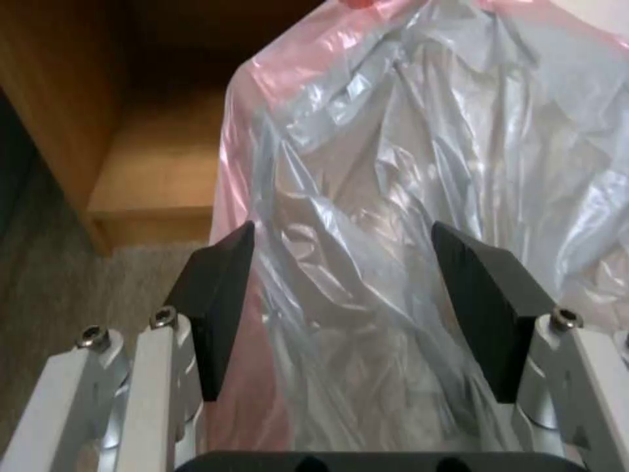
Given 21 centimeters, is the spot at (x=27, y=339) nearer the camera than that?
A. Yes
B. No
B
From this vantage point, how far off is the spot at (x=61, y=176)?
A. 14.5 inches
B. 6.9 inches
A
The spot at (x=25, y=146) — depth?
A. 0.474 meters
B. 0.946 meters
A
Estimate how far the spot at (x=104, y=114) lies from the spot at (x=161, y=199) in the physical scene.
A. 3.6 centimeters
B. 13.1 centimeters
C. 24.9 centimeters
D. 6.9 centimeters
B
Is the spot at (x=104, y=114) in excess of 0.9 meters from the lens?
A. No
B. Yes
A
